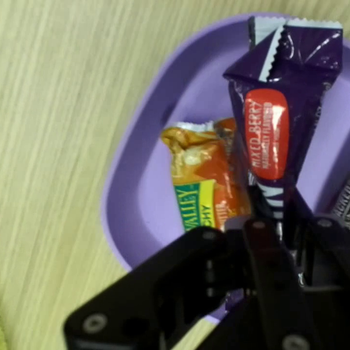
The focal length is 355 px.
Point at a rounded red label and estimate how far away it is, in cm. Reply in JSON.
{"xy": [266, 133], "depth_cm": 13.9}
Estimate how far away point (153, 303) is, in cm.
9.0
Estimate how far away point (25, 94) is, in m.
0.225
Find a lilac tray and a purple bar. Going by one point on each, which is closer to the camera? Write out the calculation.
Lilac tray: pixel (136, 169), depth ≈ 22.8 cm
Purple bar: pixel (301, 107), depth ≈ 13.5 cm
Depths: 13.5 < 22.8
Answer: purple bar
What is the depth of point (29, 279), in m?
0.273
